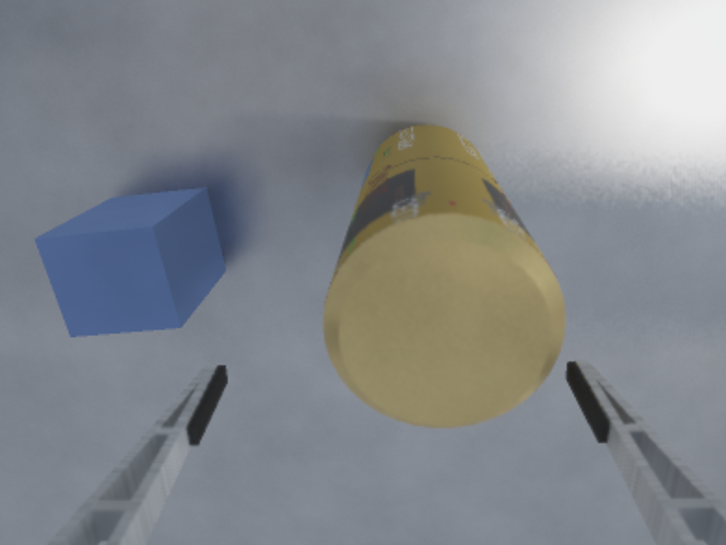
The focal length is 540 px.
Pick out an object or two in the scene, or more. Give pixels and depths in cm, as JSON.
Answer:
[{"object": "block", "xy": [134, 262], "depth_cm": 20.2}, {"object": "can", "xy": [439, 290], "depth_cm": 11.1}]

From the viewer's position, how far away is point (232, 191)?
9.70 inches

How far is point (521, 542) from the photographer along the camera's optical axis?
0.317 m

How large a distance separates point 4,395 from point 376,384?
0.271 m

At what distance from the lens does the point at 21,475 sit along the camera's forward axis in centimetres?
32.5

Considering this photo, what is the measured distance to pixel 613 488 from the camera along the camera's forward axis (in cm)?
29.7

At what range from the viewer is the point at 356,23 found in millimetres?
214

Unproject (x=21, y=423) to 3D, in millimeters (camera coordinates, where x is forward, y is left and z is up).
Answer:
(310, 189, -83)

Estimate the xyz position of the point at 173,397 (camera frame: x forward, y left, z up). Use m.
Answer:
(0.295, 0.101, -0.066)

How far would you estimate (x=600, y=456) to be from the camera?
28.9 cm

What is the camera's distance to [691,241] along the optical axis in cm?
23.9

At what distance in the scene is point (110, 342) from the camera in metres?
0.284
